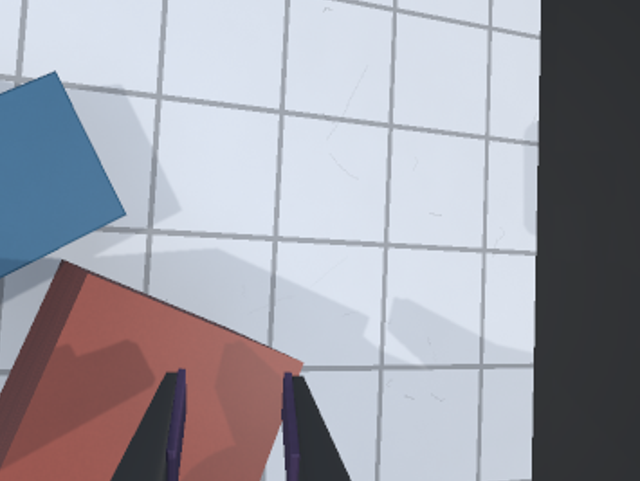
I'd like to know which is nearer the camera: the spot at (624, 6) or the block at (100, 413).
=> That would be the block at (100, 413).
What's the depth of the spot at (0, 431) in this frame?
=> 15.8 centimetres, roughly.
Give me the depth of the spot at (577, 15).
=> Roughly 117.0 centimetres.
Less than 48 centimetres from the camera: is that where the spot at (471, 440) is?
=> Yes.
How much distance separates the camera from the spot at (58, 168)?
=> Roughly 16.8 centimetres from the viewpoint.
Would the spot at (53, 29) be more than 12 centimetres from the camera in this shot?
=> Yes.
